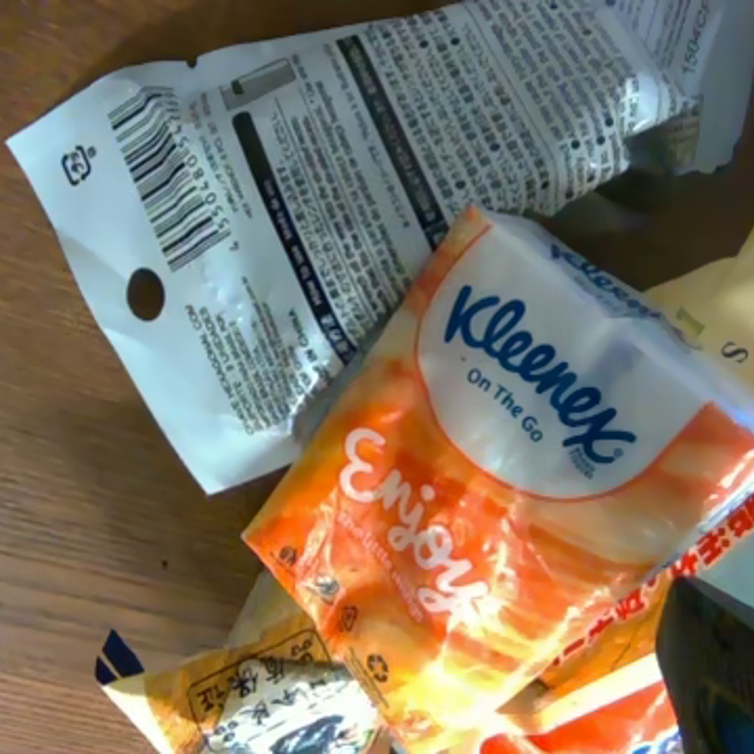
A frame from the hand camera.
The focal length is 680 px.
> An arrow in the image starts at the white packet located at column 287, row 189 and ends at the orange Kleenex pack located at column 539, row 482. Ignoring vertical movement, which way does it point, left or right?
right
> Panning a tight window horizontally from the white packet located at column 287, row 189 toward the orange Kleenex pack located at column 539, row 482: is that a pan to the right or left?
right
